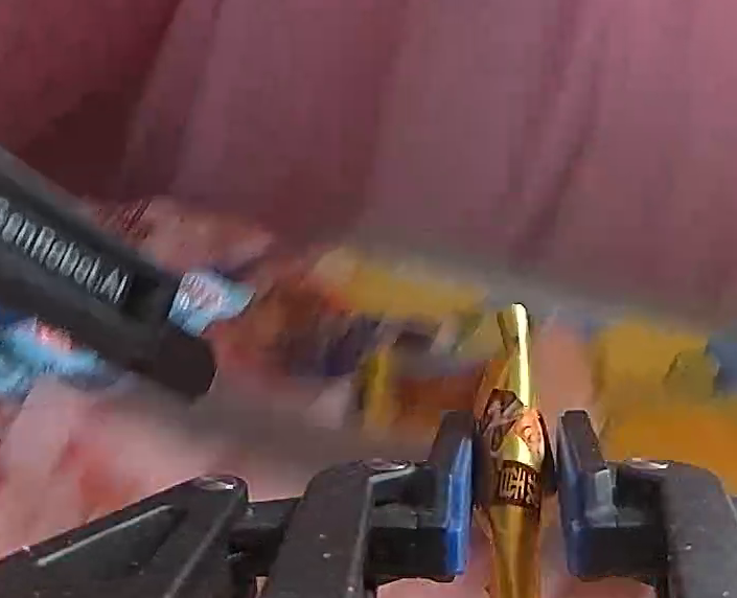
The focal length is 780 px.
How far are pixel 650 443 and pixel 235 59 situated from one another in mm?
440

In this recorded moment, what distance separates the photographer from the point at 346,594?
0.070m

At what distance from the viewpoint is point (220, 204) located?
673 millimetres

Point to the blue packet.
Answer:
[210, 303]

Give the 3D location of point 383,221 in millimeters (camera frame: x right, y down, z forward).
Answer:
(13, -70, 705)

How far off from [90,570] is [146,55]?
673 mm

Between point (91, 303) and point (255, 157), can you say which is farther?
point (255, 157)

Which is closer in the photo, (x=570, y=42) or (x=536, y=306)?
(x=536, y=306)

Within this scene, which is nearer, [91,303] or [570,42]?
[91,303]

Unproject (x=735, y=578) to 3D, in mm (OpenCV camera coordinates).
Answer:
(34, 28, 66)

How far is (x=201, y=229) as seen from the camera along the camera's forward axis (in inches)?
22.90

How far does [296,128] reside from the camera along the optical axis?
647 mm

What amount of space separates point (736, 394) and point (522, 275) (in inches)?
6.82

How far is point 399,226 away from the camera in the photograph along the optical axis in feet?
2.292

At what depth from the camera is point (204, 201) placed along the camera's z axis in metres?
0.674

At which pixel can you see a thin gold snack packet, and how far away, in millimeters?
(515,465), 121 millimeters

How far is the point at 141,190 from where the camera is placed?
70.6cm

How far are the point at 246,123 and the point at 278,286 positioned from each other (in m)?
0.257

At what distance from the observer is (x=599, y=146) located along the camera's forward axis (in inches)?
23.62
